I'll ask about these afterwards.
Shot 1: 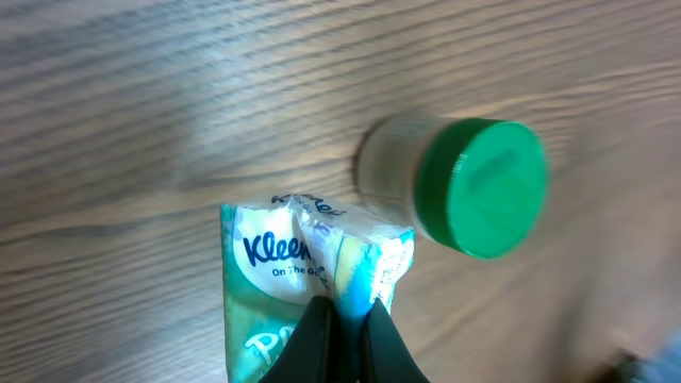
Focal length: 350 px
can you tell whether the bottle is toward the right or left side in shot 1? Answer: right
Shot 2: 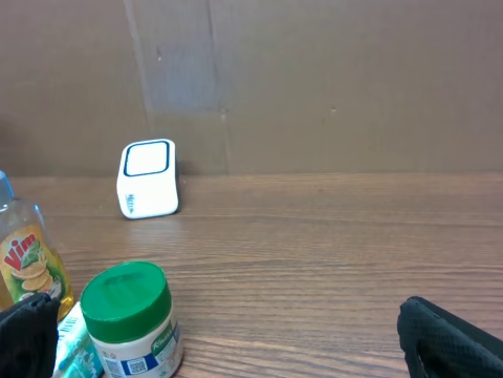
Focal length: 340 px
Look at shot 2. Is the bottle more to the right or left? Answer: left
